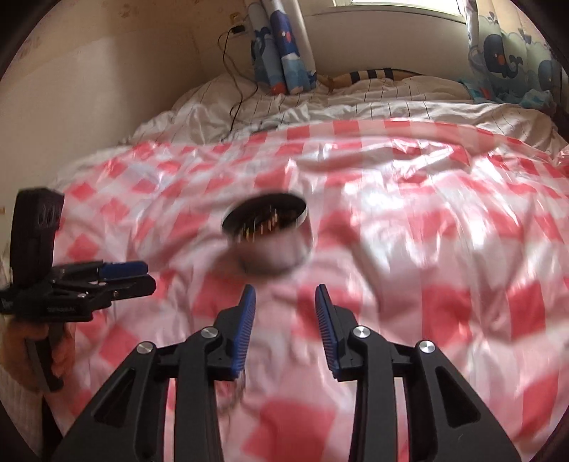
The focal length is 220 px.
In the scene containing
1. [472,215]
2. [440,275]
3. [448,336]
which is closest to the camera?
[448,336]

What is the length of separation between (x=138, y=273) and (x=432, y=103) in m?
0.766

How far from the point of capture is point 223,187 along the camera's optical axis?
362 millimetres

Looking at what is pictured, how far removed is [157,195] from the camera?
0.418 meters

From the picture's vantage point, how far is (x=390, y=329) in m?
0.155

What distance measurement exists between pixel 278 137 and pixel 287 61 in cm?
43.3

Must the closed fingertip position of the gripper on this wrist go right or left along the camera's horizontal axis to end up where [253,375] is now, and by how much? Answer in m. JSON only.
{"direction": "left", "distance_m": 0.028}

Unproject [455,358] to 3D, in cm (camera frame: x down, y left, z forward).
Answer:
(9.3, -13.1, 11.1)

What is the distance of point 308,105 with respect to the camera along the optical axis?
64.7 centimetres

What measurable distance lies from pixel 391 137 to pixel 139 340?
535 mm

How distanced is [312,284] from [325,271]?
2.2 cm

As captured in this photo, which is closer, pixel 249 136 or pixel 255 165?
pixel 255 165

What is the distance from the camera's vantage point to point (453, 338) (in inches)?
4.90

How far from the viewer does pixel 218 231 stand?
0.292 meters

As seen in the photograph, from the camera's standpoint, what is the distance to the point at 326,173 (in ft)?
1.117

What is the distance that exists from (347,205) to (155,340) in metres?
0.282

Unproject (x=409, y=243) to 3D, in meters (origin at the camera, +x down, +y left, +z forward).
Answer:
(0.005, -0.124, 0.194)

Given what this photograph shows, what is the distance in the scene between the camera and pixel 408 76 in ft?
2.056

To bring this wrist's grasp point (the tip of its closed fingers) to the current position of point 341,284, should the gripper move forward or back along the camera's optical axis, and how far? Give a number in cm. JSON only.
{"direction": "forward", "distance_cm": 6.6}

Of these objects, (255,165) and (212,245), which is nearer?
(212,245)

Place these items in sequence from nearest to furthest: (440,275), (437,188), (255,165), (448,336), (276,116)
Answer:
(448,336), (440,275), (437,188), (255,165), (276,116)

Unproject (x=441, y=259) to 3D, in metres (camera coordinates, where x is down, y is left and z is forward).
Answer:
(0.019, -0.146, 0.166)

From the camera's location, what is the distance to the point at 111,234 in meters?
0.313

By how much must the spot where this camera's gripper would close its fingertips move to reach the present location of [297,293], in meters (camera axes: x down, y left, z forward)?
(0.014, -0.010, 0.065)

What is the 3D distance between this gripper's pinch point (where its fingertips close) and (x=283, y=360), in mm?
67

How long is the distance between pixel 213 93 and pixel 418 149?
0.735m

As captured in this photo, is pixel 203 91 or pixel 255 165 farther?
pixel 203 91
